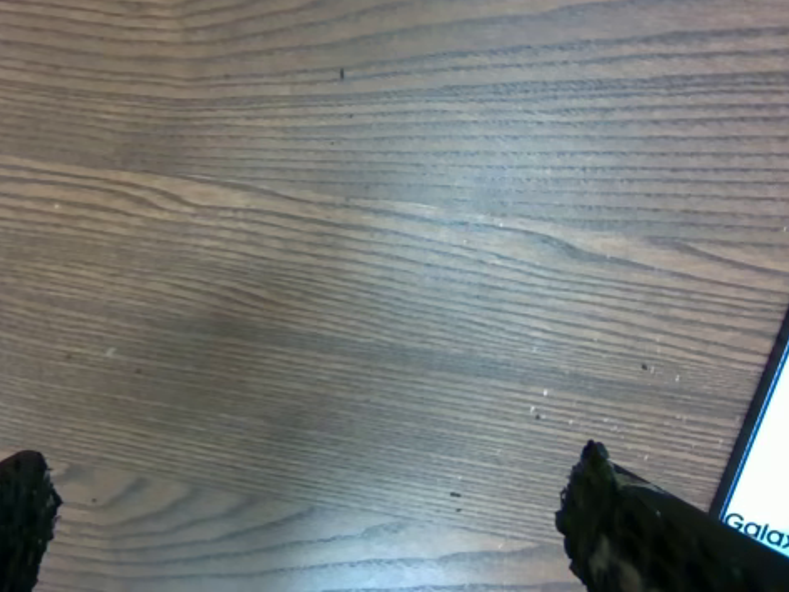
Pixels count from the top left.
In the camera picture, the vertical way to aim at the phone @ (x=781, y=499) is down.
The approach depth from the fingertips to the phone @ (x=781, y=499) is about 12 centimeters.
Lining my fingers up with the phone @ (x=781, y=499) takes a sideways move of 23 centimeters right.
